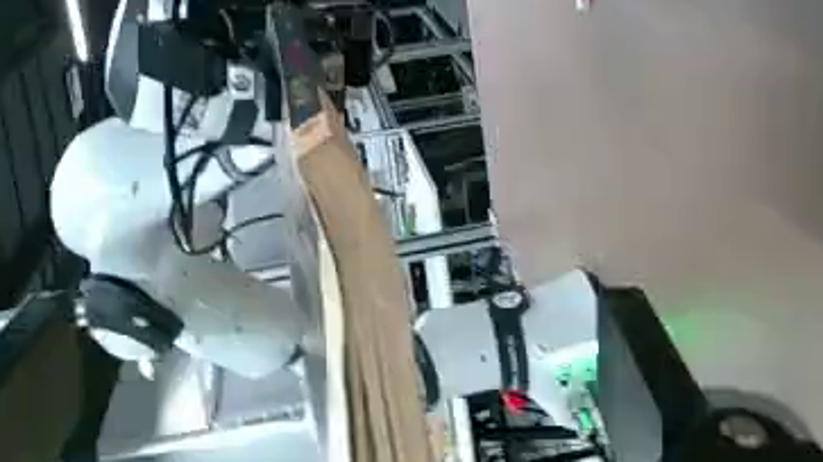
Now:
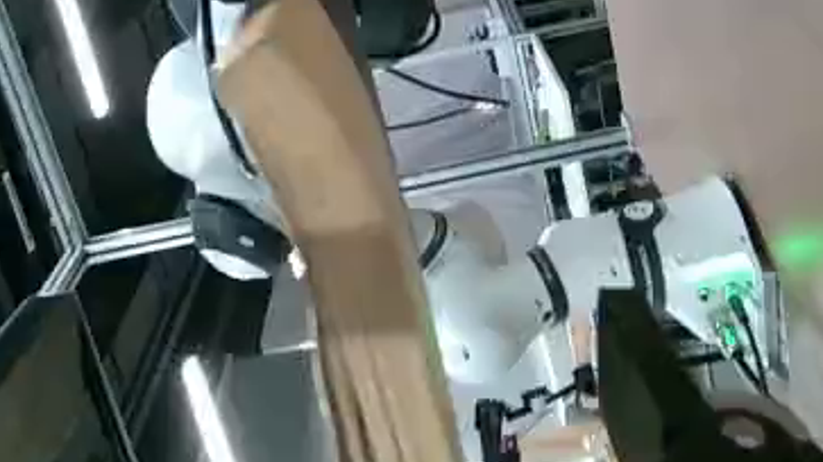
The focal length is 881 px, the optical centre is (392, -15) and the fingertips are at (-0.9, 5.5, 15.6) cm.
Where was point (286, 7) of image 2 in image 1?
[329, 116]
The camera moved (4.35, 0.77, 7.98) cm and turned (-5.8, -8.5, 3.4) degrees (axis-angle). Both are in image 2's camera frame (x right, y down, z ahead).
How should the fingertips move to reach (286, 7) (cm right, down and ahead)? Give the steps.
Match in image 1: (329, 116)
Lens distortion: small
Without the rotation = (329, 116) rotated by (5.8, 8.5, -3.4) degrees = (465, 25)
Disparity in x = 465 − 286 = 179 px
Pixels from centre = 465 − 392 = 73 px
Depth = (focal length × move right − pixels from centre × move ahead) ÷ disparity = (881 × 4.35 − 73 × 7.98) ÷ 179 = (3832.35 − 582.54) ÷ 179 = 3249.81 ÷ 179 = 18.2 cm
Right of the camera = (x − centre x) × depth ÷ focal length = (286 − 392) × 18.2 ÷ 881 = -2.2 cm
Down from the camera = (y − centre y) × depth ÷ focal length = (7 − (-15)) × 18.2 ÷ 881 = 0.5 cm
Offset = (right, down, depth) − fingertips = (-2.2, 0.5, 18.2) − (-0.9, 5.5, 15.6) = (-1.3, -5.0, 2.6) cm
Is that point where the fingertips would close? no
